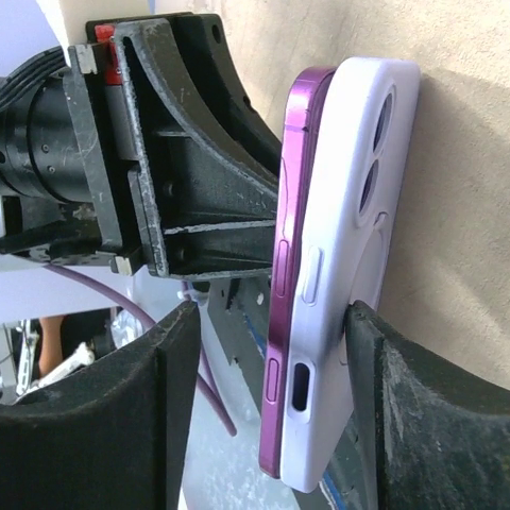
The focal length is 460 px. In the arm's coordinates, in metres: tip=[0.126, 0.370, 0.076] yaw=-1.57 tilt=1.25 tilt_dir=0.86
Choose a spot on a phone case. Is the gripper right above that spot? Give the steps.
Phone case: at (373, 90)
Spot straight below the gripper: (431, 287)
Error right in the picture ≈ 0.023 m (measured parallel to the ground, though from here the point appears left of the landing spot)
Error up in the picture ≈ 0.066 m
Picture right, in the arm's axes = (cos(yaw), sin(yaw)) = (cos(-1.57), sin(-1.57)) = (0.001, -1.000)
Picture up, in the arm's axes = (-sin(yaw), cos(yaw)) = (1.000, 0.001)
Move = error right · picture right + error up · picture up = 0.023 · (0.001, -1.000) + 0.066 · (1.000, 0.001) = (0.066, -0.023) m
Target = tip + move = (0.126, 0.370) + (0.066, -0.023) = (0.192, 0.347) m
Length of the move = √(0.066² + (-0.023)²) = 0.070 m
Lined up (within 0.02 m)? 0.070 ≥ 0.02, so no
